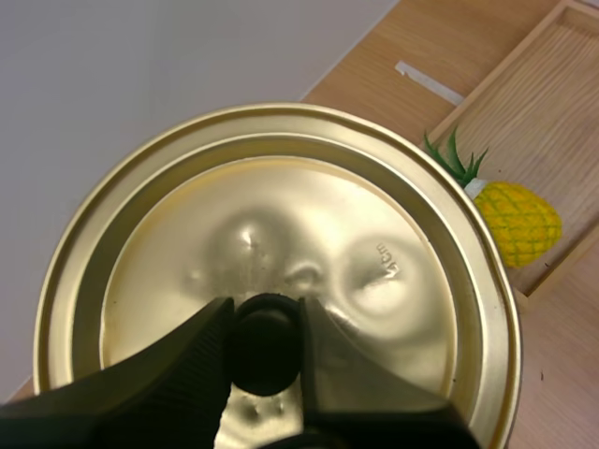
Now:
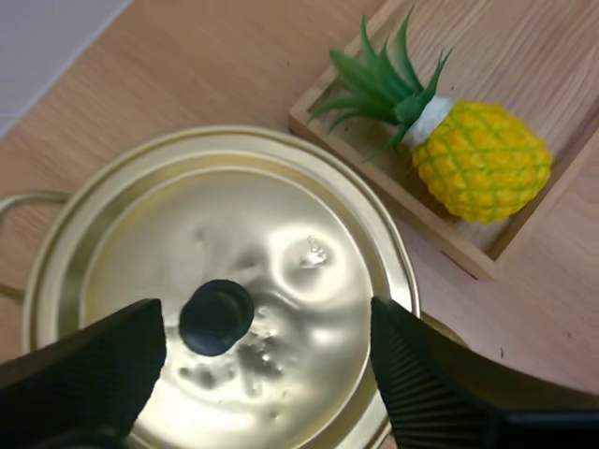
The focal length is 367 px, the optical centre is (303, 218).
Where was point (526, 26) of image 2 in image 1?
[562, 125]
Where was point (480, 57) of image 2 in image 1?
[523, 148]
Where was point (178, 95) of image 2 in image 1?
hidden
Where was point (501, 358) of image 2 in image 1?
[541, 380]
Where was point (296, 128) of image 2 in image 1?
hidden
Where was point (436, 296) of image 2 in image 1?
hidden
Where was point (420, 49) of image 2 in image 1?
[475, 143]
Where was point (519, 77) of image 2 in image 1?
[556, 161]
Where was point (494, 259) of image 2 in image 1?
[527, 295]
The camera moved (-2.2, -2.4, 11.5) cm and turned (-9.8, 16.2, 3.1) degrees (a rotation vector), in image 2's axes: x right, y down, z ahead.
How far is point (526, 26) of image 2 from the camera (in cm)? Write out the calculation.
In image 1: (562, 125)
Lens distortion: small
Without the rotation = (562, 125) rotated by (9.8, -16.2, -3.1) degrees = (433, 62)
Shift in x = 433 − 526 = -93 px
Pixels from centre = 433 − 303 = 130 px
Depth = (focal length × move right − pixels from centre × move ahead) ÷ shift = (367 × (-2.2) − 130 × 11.5) ÷ (-93) = (-807.4 − 1495) ÷ (-93) = -2302.4 ÷ (-93) = 24.8 cm
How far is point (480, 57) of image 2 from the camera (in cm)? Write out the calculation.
In image 1: (523, 148)
Lens distortion: small
Without the rotation = (523, 148) rotated by (9.8, -16.2, -3.1) degrees = (401, 84)
Shift in x = 401 − 480 = -79 px
Pixels from centre = 401 − 303 = 98 px
Depth = (focal length × move right − pixels from centre × move ahead) ÷ shift = (367 × (-2.2) − 98 × 11.5) ÷ (-79) = (-807.4 − 1127) ÷ (-79) = -1934.4 ÷ (-79) = 24.5 cm
